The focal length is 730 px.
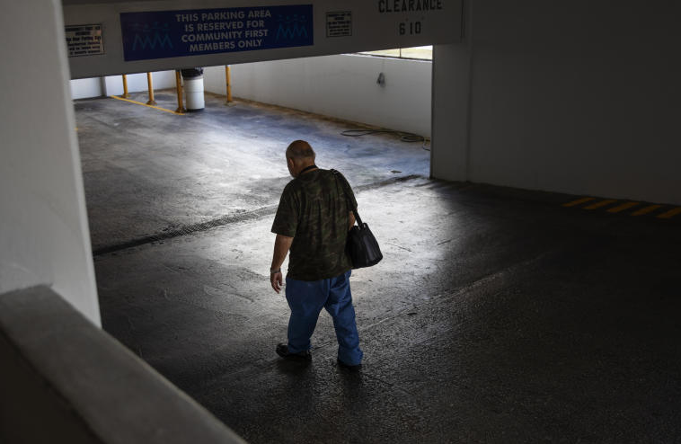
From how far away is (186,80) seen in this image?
18579 millimetres

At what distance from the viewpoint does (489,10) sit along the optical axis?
35.0 feet

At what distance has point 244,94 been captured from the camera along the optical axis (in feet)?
68.7

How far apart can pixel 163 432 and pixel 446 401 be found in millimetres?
3825

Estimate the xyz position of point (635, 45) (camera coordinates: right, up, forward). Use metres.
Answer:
(3.71, 2.22, 9.31)

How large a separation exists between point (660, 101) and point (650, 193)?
1.23 m

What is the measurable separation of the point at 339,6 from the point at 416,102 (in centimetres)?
644

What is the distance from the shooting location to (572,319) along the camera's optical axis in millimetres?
6303

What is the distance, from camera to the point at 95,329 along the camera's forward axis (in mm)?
1964

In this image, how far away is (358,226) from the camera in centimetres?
543

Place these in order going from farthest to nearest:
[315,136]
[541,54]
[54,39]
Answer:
[315,136]
[541,54]
[54,39]

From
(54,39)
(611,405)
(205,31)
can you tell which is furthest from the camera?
(205,31)

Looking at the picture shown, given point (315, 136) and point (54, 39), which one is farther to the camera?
point (315, 136)

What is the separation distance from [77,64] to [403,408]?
4852 mm

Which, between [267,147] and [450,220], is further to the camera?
[267,147]

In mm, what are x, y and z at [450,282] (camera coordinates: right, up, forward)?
(1090, -601, 7288)

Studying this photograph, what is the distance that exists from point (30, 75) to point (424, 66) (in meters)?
13.7

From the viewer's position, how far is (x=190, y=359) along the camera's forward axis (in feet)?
19.2

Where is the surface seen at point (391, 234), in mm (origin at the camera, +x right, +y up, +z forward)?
(620, -149, 8986)

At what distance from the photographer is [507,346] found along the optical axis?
5858 millimetres

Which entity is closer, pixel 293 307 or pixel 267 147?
pixel 293 307

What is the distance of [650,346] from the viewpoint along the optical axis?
5746 millimetres

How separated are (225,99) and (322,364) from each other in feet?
53.5
